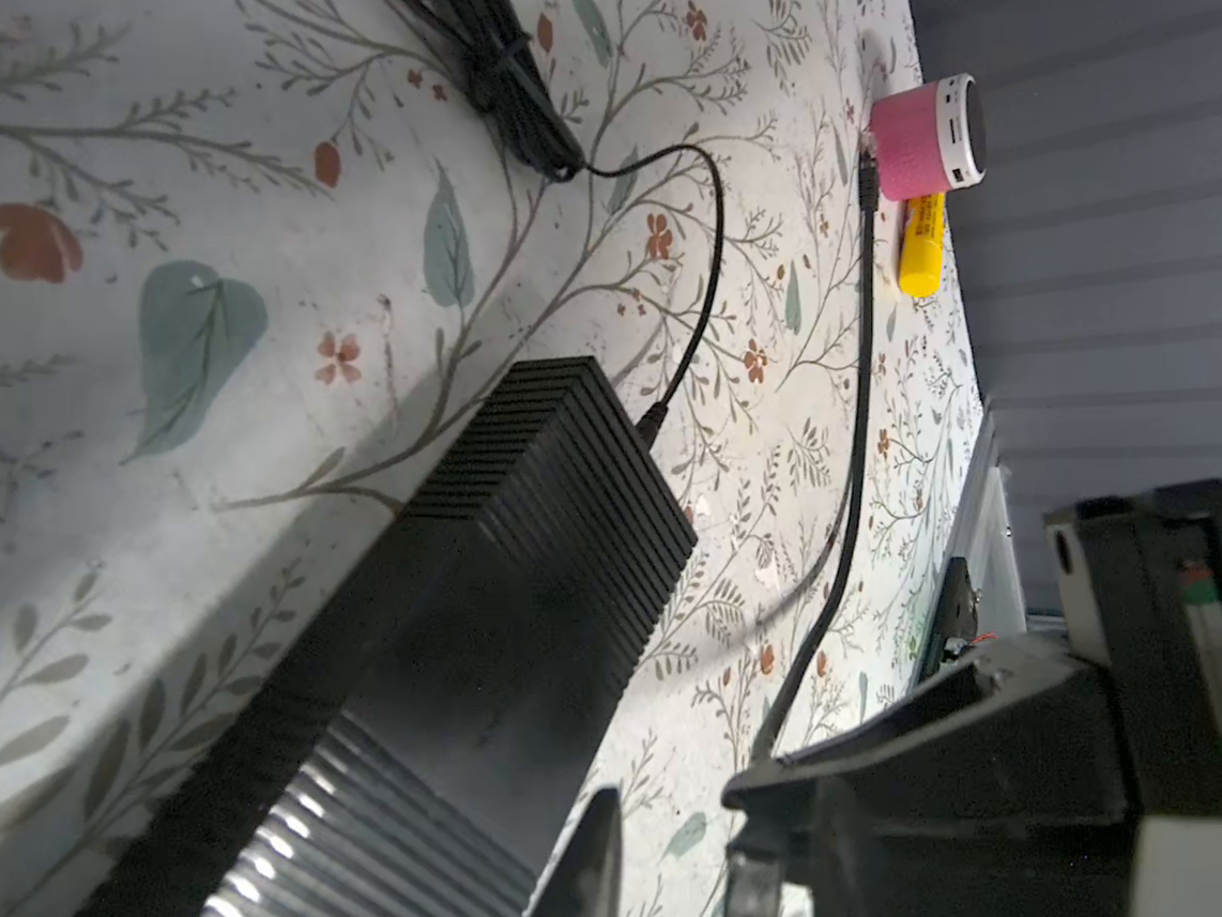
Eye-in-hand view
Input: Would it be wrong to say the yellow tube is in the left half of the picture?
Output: yes
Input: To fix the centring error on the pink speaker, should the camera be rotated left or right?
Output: right
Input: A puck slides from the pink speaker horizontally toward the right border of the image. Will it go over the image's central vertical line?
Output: no
